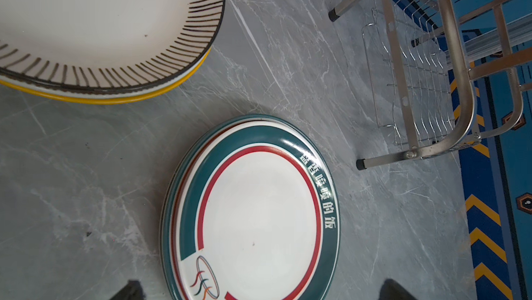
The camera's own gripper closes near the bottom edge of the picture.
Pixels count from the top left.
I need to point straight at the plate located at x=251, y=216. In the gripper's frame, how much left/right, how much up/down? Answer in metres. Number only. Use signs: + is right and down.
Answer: -0.012, 0.060
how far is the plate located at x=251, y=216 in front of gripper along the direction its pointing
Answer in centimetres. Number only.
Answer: 11.5
